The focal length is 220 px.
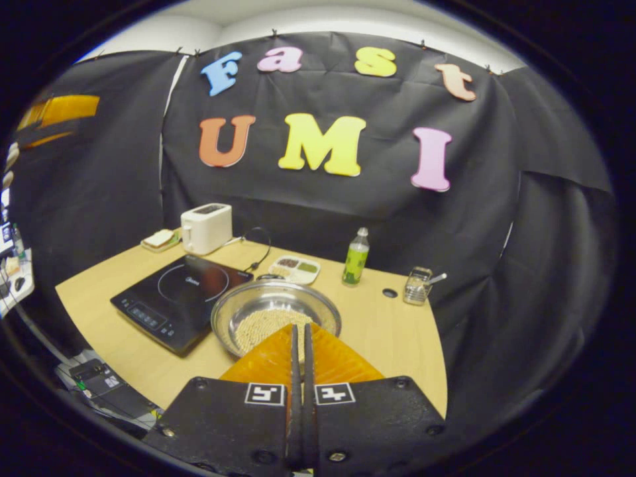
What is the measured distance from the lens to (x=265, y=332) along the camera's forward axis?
0.423 metres

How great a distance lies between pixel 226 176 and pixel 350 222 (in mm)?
627

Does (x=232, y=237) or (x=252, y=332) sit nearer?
(x=252, y=332)

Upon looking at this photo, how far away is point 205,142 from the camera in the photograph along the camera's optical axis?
82.8 centimetres

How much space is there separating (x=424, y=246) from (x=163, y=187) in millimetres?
1389

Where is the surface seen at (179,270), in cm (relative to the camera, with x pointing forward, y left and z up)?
(50.4, 39.2, -10.3)

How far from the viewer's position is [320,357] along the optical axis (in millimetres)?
97

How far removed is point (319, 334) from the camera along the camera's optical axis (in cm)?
12.4

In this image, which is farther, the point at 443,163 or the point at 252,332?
the point at 443,163

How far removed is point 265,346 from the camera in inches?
4.17

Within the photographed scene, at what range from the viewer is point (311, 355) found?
0.321ft

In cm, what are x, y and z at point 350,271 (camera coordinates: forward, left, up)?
(65.8, -10.3, -11.7)

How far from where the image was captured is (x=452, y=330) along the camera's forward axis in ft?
2.964

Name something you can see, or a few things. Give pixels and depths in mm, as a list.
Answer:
- cooktop (180, 299): 403 mm
- toaster (207, 227): 681 mm
- tabletop (395, 335): 467 mm

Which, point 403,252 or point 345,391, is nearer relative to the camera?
point 345,391

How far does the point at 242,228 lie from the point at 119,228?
657 millimetres

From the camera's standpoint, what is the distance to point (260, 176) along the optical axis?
89.4cm

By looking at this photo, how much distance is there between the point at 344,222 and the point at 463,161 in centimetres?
63.5
